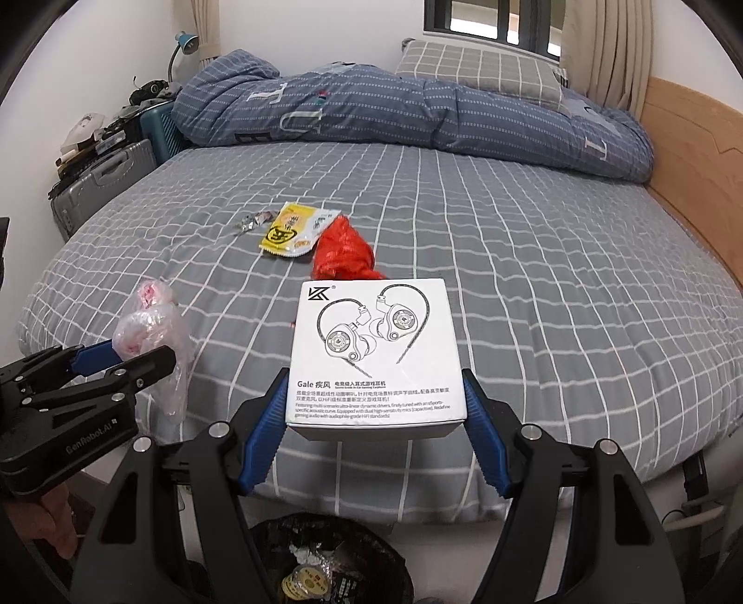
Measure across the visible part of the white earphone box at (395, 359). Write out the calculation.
Actual size ~ 6.8 cm
Edges: (291, 361), (459, 358)
Size in pixels = sqrt((459 - 291)**2 + (361 - 358)**2) = 168 px
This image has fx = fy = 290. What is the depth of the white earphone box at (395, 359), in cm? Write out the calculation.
Depth = focal length * actual size / size in pixels = 290 * 6.8 / 168 = 11.7 cm
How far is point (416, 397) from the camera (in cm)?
10.3
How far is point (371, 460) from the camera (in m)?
0.179
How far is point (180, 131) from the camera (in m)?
0.799
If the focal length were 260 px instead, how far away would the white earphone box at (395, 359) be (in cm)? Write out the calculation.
Depth = focal length * actual size / size in pixels = 260 * 6.8 / 168 = 10.5 cm
